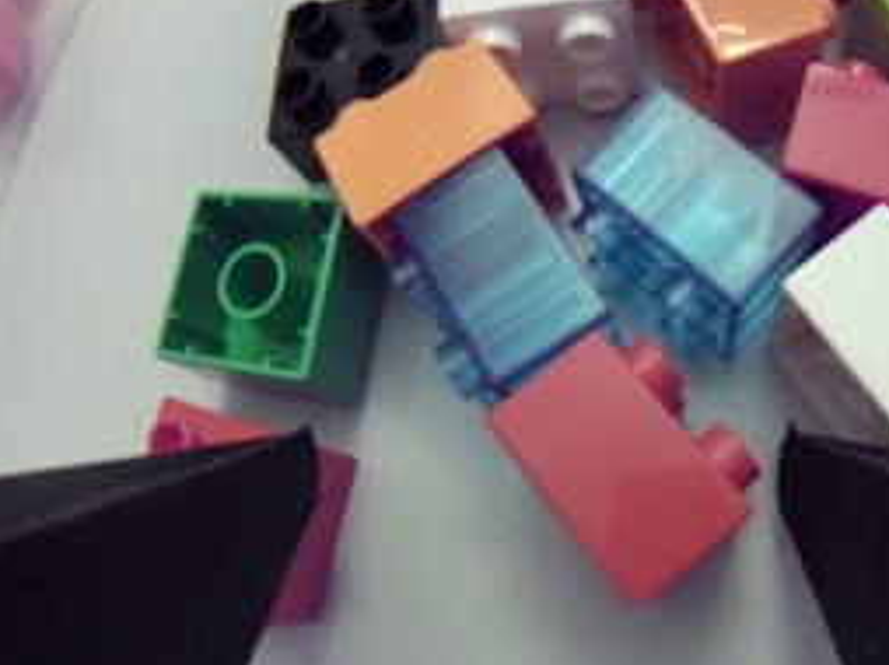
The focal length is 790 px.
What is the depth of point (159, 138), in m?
0.172
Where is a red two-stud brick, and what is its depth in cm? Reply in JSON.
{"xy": [621, 470], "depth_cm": 9.6}
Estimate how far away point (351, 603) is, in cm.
12.5
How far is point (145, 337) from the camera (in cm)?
15.2
